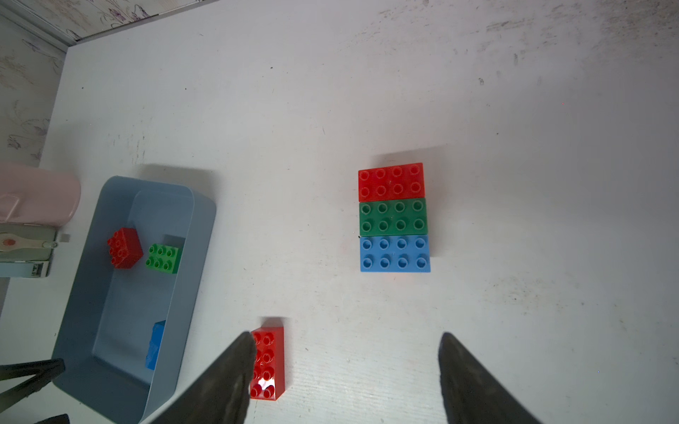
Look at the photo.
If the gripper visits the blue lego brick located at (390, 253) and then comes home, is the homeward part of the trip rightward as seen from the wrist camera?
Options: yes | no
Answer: no
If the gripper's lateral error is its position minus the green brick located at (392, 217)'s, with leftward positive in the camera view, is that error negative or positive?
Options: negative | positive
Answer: positive
